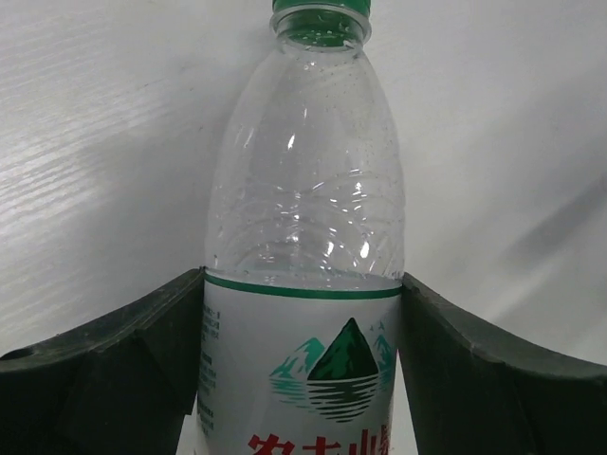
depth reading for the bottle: 106 mm.
